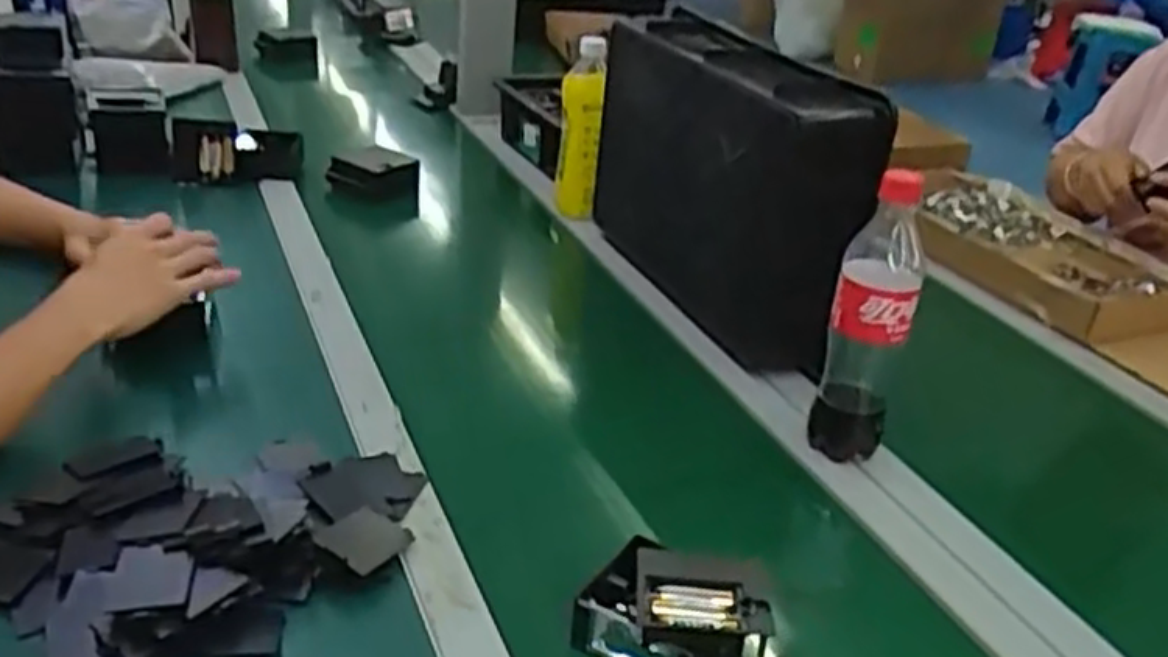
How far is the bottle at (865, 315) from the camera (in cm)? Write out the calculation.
Edges: (904, 169), (841, 463)
Actual span ≈ 24.0 cm
Span in the image = sqrt((904 - 841)^2 + (463 - 169)^2) = 301 px
Focal length ≈ 1040 px
Depth = focal length * actual span / span in the image = 1040 * 24.0 / 301 = 82.9 cm
